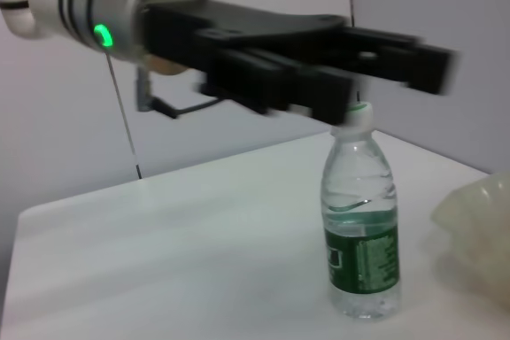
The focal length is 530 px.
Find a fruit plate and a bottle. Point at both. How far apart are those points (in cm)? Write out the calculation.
Fruit plate: pixel (482, 231), depth ≈ 51.7 cm
Bottle: pixel (361, 231), depth ≈ 42.0 cm
Gap across the image ≈ 13.7 cm
Depth gap = 51.7 - 42.0 = 9.7 cm
Distance = √(gap across the image² + depth gap²) = √(13.7² + 9.7²) = 16.8 cm
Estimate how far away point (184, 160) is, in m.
0.918
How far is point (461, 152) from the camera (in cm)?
72.8
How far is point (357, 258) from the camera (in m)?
0.430
